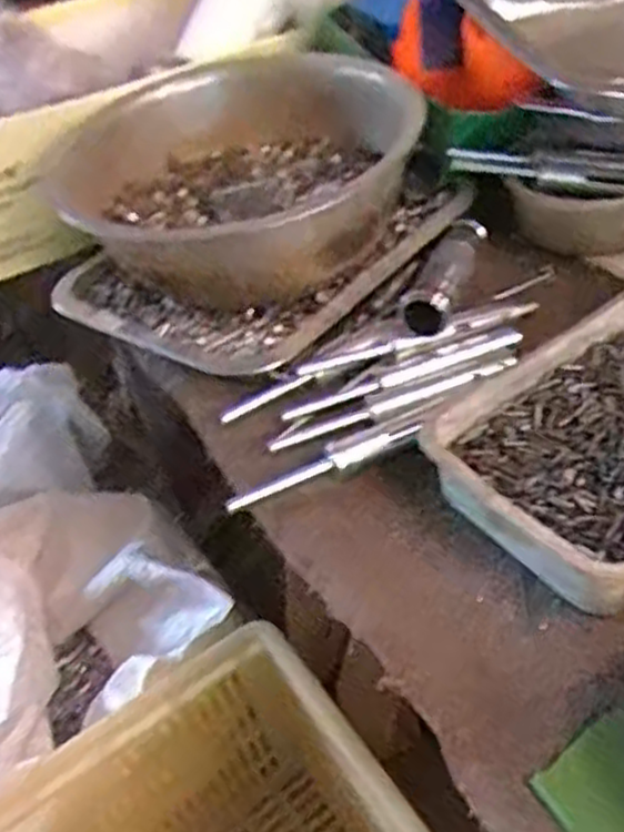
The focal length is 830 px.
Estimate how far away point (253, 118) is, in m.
0.48
